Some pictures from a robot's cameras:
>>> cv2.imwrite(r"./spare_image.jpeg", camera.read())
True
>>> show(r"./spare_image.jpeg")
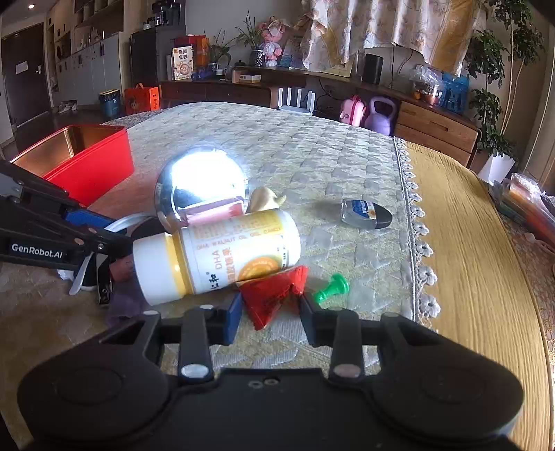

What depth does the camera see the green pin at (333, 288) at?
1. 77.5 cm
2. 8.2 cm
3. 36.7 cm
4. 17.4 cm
4
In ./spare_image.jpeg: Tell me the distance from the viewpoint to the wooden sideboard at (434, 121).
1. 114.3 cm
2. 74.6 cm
1
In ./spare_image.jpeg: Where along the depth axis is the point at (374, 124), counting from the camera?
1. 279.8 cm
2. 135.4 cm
2
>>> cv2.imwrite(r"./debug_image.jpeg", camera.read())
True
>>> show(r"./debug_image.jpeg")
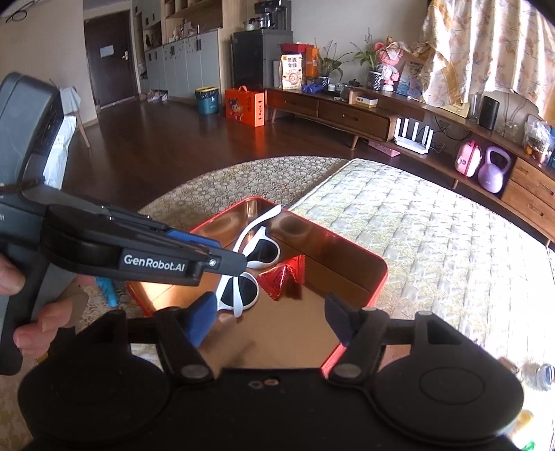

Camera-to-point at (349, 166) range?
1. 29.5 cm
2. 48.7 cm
2
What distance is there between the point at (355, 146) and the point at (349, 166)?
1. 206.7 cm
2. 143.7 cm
2
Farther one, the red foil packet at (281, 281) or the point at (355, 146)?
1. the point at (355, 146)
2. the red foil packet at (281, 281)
1
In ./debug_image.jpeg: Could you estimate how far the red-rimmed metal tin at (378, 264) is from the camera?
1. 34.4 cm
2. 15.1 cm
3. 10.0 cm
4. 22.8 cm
4
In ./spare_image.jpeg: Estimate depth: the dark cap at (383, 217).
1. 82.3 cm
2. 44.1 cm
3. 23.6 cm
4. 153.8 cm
3
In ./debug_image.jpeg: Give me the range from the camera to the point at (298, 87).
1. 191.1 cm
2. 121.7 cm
1
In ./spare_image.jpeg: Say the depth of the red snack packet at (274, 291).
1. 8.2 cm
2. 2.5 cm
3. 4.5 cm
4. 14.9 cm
4
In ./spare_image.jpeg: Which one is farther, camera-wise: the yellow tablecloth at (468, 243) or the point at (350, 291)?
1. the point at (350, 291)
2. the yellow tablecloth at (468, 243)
2
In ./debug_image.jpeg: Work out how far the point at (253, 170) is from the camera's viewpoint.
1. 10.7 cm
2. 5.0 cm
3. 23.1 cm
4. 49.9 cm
4
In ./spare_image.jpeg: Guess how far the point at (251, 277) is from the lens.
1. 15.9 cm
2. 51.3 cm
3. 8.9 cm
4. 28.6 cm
1
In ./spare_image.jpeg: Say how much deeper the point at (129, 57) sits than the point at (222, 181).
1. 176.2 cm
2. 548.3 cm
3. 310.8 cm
1
